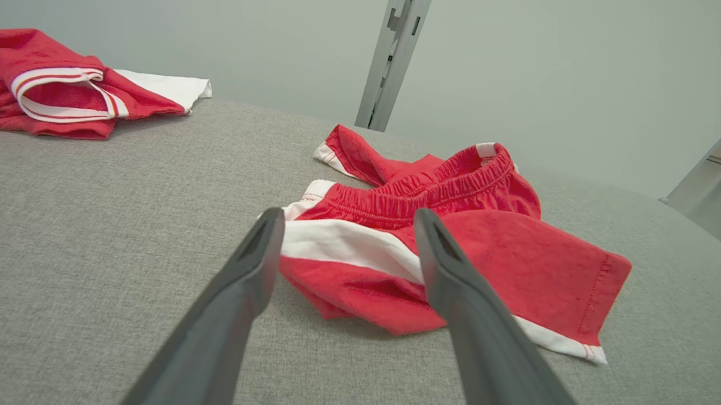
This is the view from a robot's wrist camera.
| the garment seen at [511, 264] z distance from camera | 228mm |
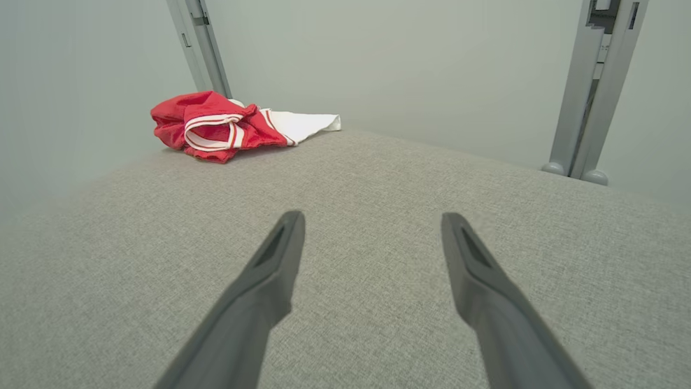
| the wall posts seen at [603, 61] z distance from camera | 499mm |
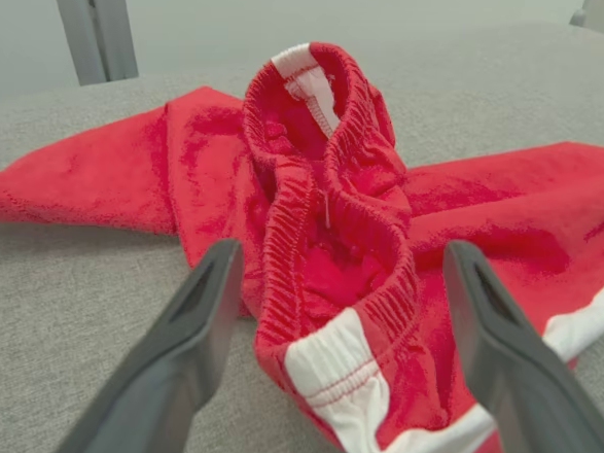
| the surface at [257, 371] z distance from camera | 192mm |
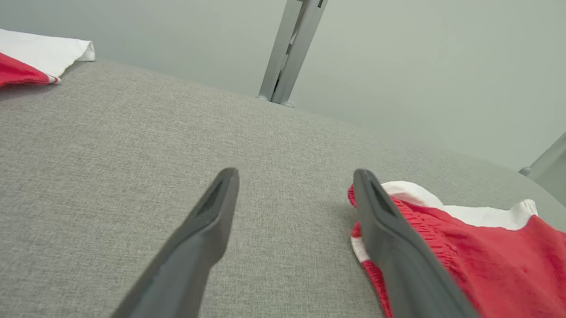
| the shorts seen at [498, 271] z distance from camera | 209mm |
